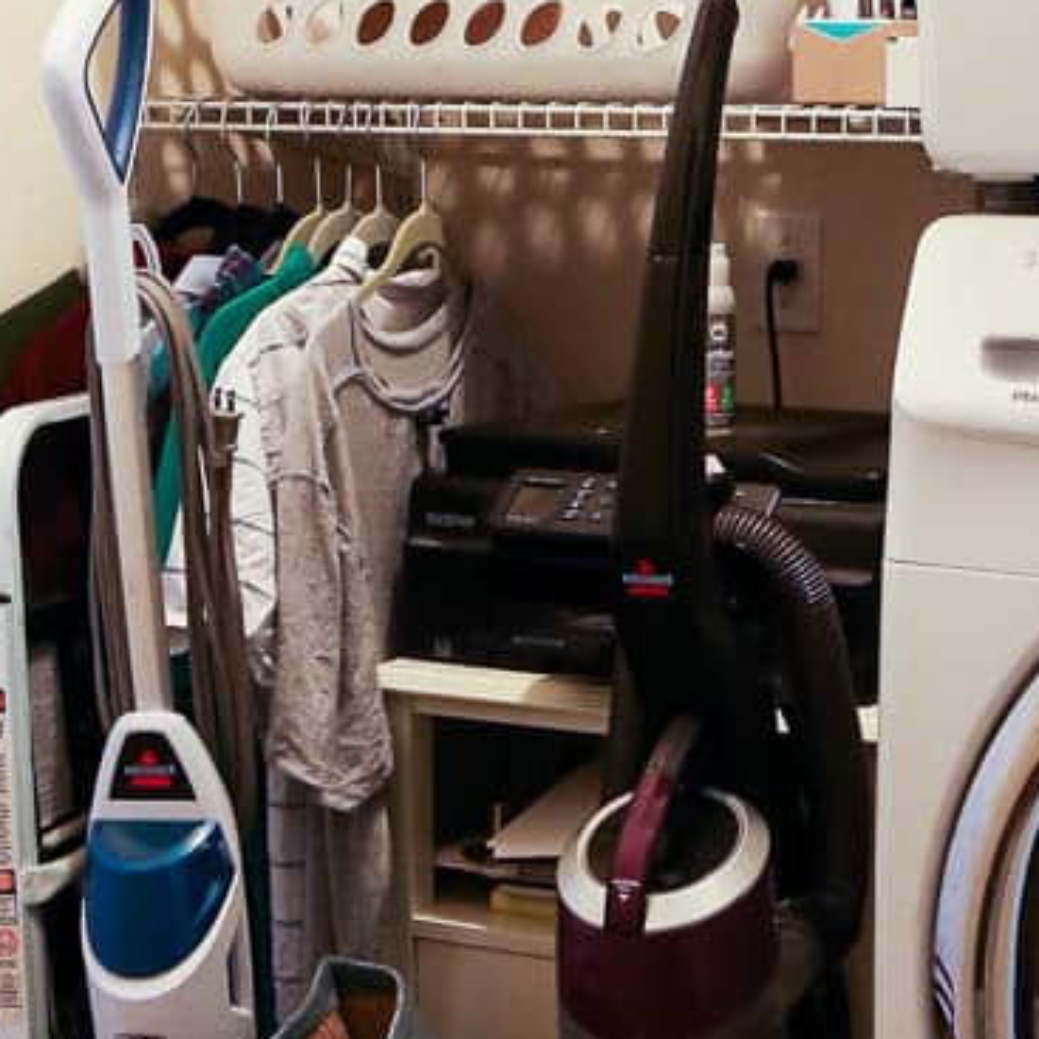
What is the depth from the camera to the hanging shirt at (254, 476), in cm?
205.3
